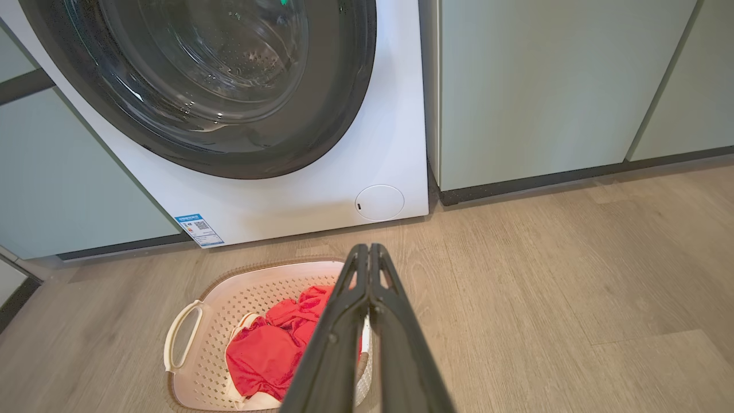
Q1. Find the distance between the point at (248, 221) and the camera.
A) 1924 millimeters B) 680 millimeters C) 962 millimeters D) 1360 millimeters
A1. B

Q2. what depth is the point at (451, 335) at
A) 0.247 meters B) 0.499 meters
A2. B

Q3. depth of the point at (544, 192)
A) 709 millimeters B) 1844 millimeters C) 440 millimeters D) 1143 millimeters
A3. A

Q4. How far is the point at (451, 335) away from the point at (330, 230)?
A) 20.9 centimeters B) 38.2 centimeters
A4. B

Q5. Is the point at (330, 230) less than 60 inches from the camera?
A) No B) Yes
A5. B

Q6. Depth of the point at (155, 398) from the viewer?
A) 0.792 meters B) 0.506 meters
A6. B

